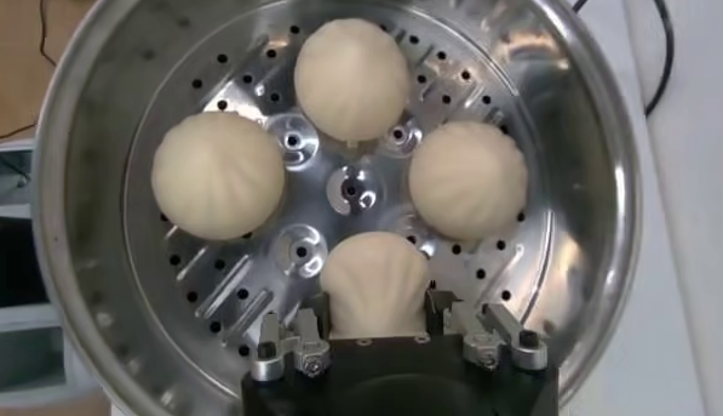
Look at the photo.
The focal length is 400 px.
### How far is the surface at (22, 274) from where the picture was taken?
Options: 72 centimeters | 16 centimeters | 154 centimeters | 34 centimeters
72 centimeters

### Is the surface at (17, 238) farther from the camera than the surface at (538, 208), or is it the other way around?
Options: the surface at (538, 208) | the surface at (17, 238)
the surface at (17, 238)

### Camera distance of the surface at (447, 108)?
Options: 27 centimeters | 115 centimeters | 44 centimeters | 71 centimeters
27 centimeters

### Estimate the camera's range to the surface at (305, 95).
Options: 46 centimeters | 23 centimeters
23 centimeters

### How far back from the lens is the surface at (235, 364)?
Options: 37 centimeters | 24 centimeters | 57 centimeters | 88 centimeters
24 centimeters

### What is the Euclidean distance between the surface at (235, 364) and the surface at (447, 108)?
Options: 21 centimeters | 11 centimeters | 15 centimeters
21 centimeters

